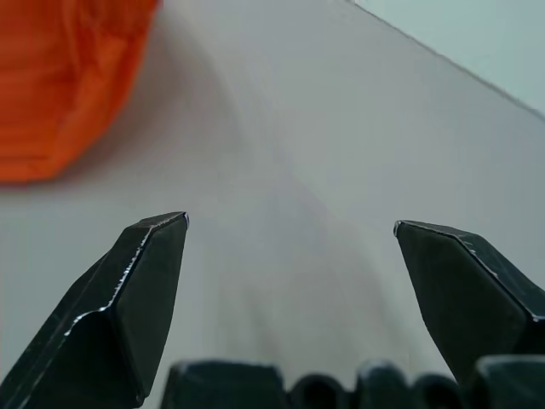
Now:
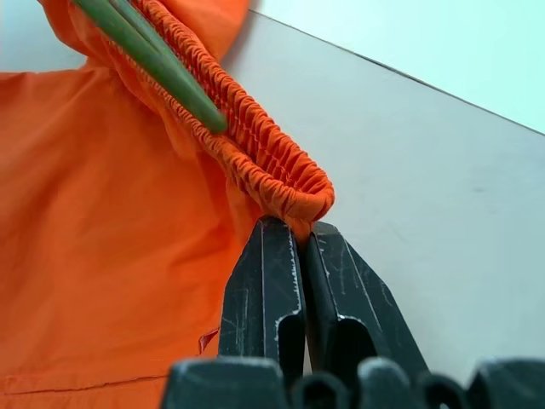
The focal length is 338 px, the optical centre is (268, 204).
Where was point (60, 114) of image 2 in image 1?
out of view
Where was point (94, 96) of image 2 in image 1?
out of view
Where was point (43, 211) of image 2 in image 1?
out of view
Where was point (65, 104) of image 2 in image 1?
out of view
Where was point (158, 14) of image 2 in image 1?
out of view
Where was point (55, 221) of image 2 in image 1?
out of view
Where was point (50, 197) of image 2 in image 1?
out of view
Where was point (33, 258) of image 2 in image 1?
out of view
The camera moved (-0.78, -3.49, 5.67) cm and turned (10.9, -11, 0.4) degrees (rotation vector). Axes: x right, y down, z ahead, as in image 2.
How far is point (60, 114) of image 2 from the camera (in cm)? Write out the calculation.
Match in image 1: out of view, so can't triangulate
Depth by eye ≈ 21.3 cm
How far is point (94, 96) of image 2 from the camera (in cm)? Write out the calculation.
Match in image 1: out of view, so can't triangulate
Depth by eye ≈ 21.9 cm
